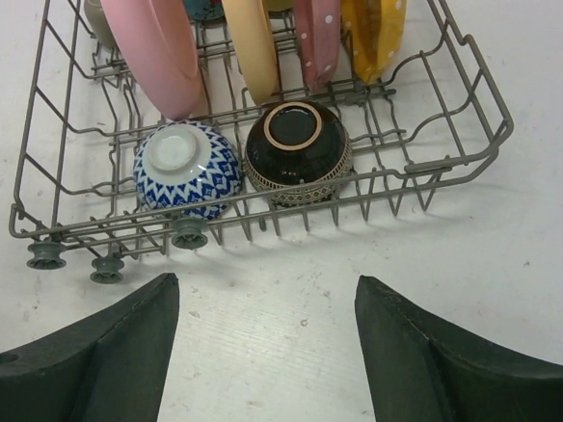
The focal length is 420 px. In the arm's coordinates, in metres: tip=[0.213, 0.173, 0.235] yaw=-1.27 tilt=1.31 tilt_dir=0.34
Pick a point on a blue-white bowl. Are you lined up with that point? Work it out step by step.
Blue-white bowl: pixel (188, 166)
Spot straight below the gripper: (307, 366)
Gap right in the picture ≈ -0.103 m
Gap up in the picture ≈ 0.175 m
Picture right, in the arm's axes = (cos(yaw), sin(yaw)) = (cos(-1.27), sin(-1.27)) = (0.296, -0.955)
Picture up, in the arm's axes = (-sin(yaw), cos(yaw)) = (0.955, 0.296)
Move = gap right × picture right + gap up × picture up = -0.103 × (0.296, -0.955) + 0.175 × (0.955, 0.296) = (0.137, 0.150) m
Goal = tip + move = (0.213, 0.173) + (0.137, 0.150) = (0.350, 0.323) m
Distance to move = √(0.137² + 0.150²) = 0.203 m
Lined up (within 0.02 m)? 0.203 ≥ 0.02, so no
